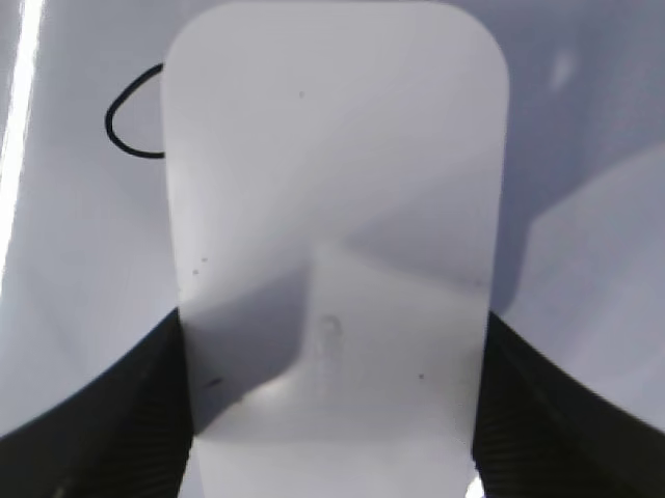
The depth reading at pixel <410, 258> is 95mm.
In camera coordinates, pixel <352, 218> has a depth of 92mm.
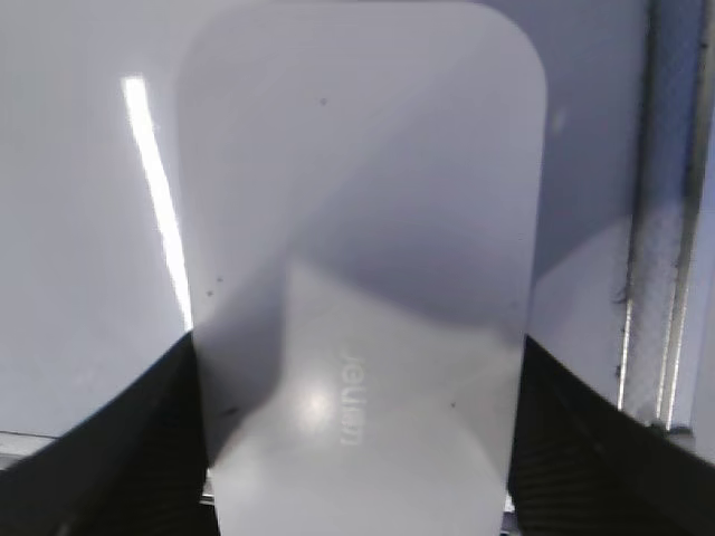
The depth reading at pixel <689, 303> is 139mm.
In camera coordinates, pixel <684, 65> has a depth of 119mm.
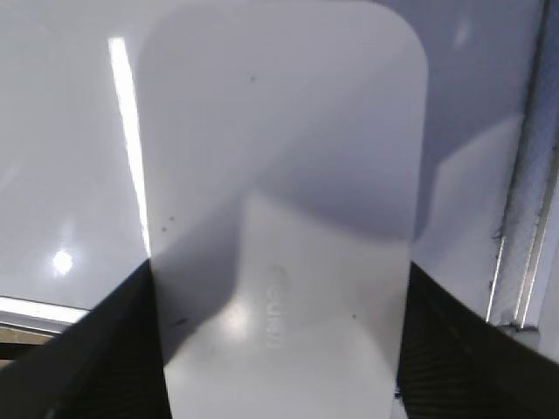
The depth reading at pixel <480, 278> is 166mm.
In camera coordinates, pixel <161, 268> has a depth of 99mm.
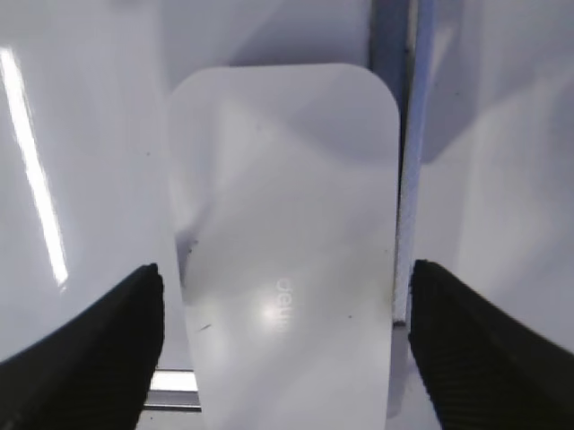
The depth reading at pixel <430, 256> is 160mm.
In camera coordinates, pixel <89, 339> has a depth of 80mm.
